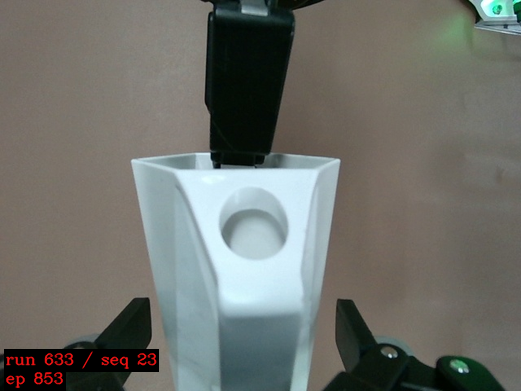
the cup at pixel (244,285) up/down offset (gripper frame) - 3.5cm up.
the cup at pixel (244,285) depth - 11.6cm.
